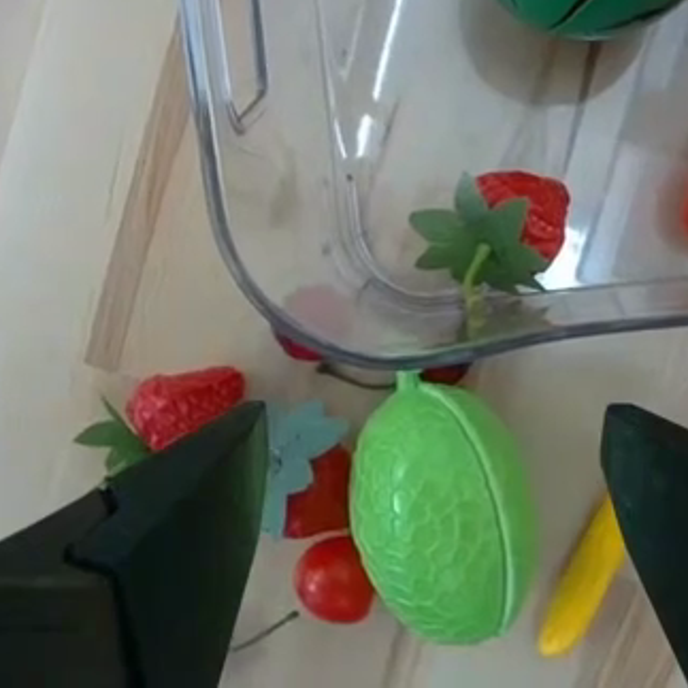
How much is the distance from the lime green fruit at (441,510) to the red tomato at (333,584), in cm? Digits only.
4.5

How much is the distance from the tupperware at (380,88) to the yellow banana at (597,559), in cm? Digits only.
15.8

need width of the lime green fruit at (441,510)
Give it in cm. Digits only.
4.7

